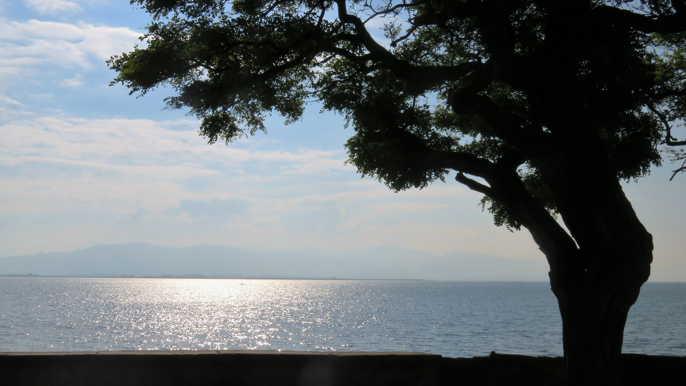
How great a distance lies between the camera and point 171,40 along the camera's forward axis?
8.80 meters

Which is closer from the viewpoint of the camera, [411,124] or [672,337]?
[411,124]

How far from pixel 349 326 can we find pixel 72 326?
91.3 ft

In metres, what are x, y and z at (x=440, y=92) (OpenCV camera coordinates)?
(2.34, -2.41, 11.88)

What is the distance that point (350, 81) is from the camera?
10.9 meters

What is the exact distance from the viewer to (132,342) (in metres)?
38.7

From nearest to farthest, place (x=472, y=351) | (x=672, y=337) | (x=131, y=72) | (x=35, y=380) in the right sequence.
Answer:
(x=35, y=380) < (x=131, y=72) < (x=472, y=351) < (x=672, y=337)

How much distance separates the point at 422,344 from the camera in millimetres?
37000

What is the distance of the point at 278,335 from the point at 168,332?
37.0 feet

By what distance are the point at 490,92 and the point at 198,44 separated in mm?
6539

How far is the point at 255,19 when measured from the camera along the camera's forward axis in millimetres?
8969

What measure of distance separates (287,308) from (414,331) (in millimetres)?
37231

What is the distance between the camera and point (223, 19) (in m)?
8.97

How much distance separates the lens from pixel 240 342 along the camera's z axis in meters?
40.0

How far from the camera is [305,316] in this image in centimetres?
6425

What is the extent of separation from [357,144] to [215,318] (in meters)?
56.0

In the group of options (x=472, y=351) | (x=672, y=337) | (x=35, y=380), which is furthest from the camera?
(x=672, y=337)

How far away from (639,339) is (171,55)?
45.3 meters

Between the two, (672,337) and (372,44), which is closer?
(372,44)

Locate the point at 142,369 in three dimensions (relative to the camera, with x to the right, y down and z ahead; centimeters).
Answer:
(-250, 219, 614)

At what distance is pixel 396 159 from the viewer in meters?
9.75

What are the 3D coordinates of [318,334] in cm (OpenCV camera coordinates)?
(-215, 1245, 4334)

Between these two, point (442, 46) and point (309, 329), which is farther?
point (309, 329)
